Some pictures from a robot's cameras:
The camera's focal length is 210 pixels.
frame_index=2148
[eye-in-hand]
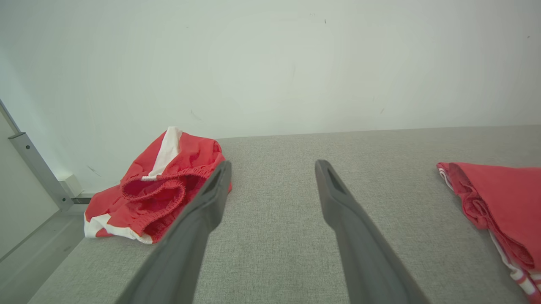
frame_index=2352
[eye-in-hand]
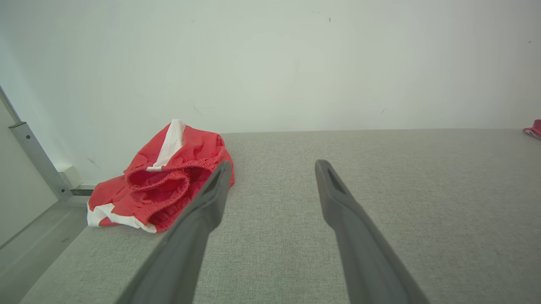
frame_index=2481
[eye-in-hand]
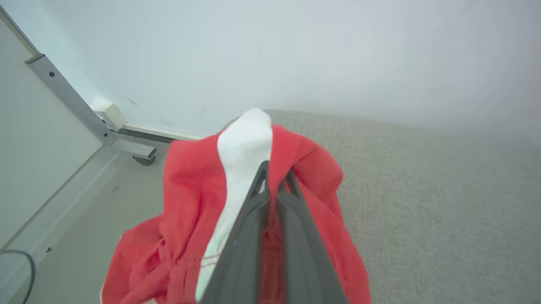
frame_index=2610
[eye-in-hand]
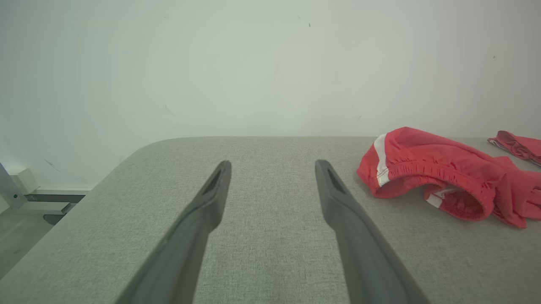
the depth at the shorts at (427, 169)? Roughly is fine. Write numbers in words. two hundred thirty-two millimetres
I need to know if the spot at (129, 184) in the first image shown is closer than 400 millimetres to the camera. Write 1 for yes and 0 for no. 1
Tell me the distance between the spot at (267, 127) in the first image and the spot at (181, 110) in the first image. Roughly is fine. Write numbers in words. two hundred seventy-six millimetres
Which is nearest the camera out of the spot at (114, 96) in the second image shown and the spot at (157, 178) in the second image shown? the spot at (157, 178) in the second image shown
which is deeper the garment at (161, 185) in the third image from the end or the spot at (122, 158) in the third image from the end the spot at (122, 158) in the third image from the end
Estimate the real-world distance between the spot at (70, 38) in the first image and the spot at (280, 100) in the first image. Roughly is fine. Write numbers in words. six hundred thirty-eight millimetres
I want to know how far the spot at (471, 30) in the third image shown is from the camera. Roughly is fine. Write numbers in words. two hundred eighty-two millimetres
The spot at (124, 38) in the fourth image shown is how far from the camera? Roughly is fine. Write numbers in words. five hundred seventeen millimetres
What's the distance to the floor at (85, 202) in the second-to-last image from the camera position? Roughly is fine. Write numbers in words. six hundred sixty-seven millimetres
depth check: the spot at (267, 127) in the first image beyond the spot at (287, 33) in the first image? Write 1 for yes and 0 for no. 1
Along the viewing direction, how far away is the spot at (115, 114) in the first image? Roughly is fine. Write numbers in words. six hundred fifty-seven millimetres
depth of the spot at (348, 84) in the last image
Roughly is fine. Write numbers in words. five hundred ninety-three millimetres
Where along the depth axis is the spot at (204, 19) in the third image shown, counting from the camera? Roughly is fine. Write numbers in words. three hundred seventy-one millimetres
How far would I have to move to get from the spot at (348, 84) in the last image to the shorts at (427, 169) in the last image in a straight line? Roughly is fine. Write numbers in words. four hundred thirty-two millimetres
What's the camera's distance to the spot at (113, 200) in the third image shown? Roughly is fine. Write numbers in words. six hundred forty-two millimetres
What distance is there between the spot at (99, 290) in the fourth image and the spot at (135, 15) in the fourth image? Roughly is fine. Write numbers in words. six hundred six millimetres
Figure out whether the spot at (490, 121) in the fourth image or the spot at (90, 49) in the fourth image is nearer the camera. the spot at (90, 49) in the fourth image
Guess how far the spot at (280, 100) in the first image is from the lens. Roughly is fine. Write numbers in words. six hundred sixteen millimetres
